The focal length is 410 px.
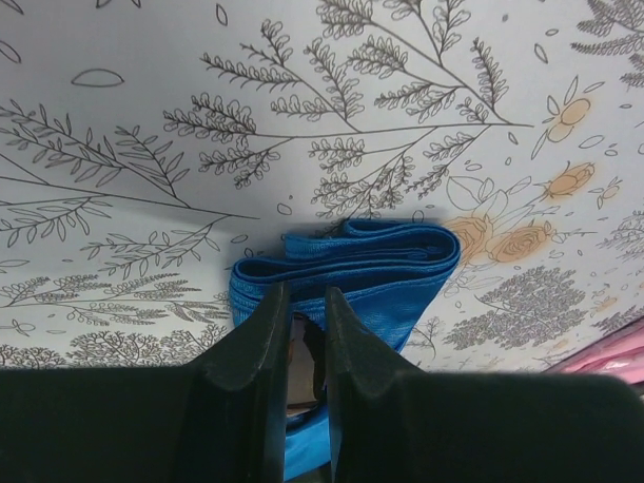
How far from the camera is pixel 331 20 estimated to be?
0.102 metres

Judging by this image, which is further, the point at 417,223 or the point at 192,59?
the point at 417,223

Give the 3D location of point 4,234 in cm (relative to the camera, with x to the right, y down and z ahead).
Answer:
(-9.9, -0.2, 12.5)

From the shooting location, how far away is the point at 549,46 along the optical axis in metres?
0.123

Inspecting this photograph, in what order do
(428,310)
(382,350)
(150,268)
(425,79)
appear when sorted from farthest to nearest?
(428,310) > (150,268) > (425,79) > (382,350)

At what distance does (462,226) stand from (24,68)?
159 mm

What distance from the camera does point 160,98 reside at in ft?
0.347

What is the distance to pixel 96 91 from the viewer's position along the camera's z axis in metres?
0.100

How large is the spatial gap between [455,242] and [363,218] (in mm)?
38

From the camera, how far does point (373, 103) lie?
0.123m

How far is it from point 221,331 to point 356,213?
90mm

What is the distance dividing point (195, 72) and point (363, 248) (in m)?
0.086

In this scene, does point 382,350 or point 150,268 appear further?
point 150,268

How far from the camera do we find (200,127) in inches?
4.52

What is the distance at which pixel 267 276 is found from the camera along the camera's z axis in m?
0.156

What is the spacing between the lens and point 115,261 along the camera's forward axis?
14.5cm

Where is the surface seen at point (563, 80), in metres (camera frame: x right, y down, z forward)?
(0.078, -0.052, 0.134)

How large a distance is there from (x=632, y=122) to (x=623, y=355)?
27.5 cm

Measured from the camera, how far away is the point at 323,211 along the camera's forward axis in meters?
0.152

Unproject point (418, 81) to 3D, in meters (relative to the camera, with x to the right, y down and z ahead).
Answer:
(0.028, -0.047, 0.121)

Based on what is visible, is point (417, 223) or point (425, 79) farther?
point (417, 223)

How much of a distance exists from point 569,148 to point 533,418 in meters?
0.158

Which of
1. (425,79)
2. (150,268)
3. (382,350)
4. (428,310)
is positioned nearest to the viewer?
(382,350)
